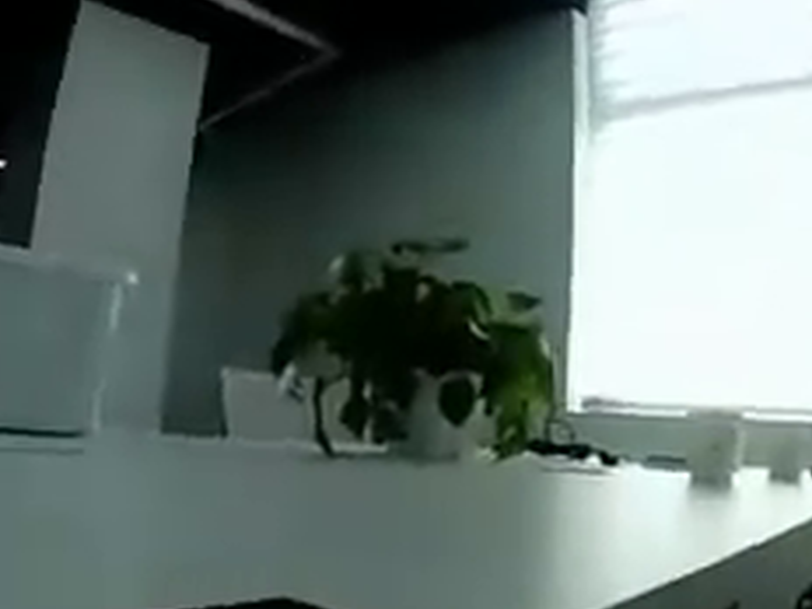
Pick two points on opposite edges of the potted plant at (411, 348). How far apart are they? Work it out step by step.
Physical span ≈ 38.6 cm
Opposite edges: (274, 348), (547, 348)
Span in pixels = 547 - 274 = 273 px
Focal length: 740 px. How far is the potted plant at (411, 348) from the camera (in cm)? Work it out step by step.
Depth = focal length × physical span / span in pixels = 740 × 38.6 / 273 = 104.6 cm
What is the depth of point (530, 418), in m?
1.052
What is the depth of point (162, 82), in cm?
310.8
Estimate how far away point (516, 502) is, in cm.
51.1
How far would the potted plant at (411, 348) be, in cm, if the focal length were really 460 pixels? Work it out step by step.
Depth = focal length × physical span / span in pixels = 460 × 38.6 / 273 = 65.0 cm
